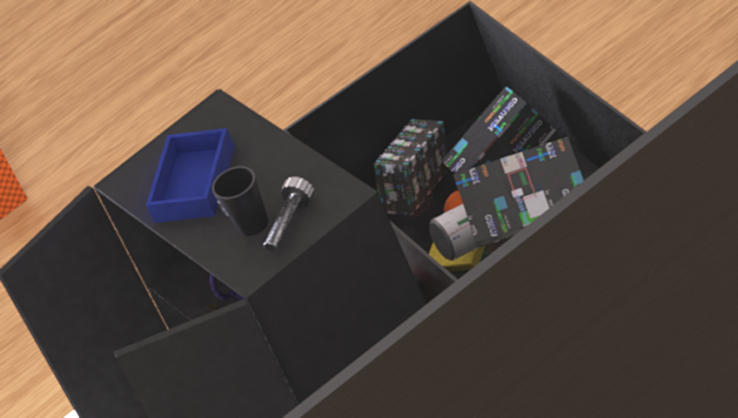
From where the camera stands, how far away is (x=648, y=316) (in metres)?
4.41

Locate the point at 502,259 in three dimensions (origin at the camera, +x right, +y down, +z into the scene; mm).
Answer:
(184, 70, 4178)

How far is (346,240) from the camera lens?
454.5cm

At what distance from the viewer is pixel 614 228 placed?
428.3cm

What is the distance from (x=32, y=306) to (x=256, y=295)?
45.1 centimetres

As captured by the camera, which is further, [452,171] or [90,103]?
[90,103]

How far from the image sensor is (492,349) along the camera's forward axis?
4243 mm

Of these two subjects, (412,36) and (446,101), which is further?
(412,36)

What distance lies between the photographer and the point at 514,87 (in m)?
5.25

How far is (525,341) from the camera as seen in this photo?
4275 millimetres

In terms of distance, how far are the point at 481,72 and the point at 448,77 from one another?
6.9 centimetres

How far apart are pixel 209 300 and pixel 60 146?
226.4 cm

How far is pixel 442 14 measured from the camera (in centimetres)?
693.8

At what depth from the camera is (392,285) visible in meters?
4.64

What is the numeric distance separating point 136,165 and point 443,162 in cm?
56.2

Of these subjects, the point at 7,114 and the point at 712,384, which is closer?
the point at 712,384

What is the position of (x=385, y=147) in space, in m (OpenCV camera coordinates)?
(0.028, -0.106, 5.236)
